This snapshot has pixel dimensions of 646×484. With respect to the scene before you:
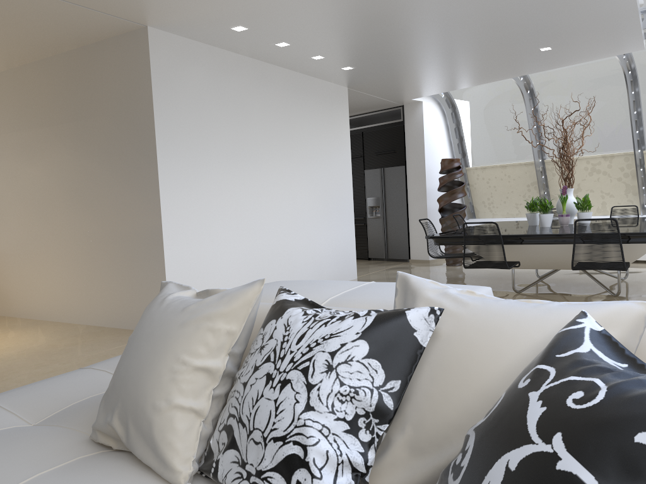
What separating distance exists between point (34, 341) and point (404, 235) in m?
6.75

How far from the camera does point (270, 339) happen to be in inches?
55.2

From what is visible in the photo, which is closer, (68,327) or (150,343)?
(150,343)

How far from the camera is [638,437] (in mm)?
712

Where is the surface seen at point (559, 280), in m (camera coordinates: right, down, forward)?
(3.10, 0.51, 7.33)

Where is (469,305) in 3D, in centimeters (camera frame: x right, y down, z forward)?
(34, 15, 131)

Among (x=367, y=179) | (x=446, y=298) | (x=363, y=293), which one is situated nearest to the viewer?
(x=446, y=298)

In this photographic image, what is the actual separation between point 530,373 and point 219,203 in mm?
5270

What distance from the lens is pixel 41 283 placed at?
21.1 ft

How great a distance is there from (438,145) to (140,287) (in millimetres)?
6562

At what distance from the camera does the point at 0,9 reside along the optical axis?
15.0 ft

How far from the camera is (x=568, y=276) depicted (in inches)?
300

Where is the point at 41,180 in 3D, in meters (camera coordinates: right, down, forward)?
(-3.14, -0.69, 6.26)

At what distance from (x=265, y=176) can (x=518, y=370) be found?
18.8 feet

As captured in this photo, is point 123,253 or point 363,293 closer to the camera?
point 363,293

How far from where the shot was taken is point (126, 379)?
5.11 ft

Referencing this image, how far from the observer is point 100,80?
5.60 m

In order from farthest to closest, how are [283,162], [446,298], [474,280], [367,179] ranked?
[367,179], [474,280], [283,162], [446,298]

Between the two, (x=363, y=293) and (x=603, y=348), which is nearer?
(x=603, y=348)

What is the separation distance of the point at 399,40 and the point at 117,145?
3.17m

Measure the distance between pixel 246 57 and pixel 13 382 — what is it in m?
4.16

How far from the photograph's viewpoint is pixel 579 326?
3.51ft

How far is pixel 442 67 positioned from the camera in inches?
294
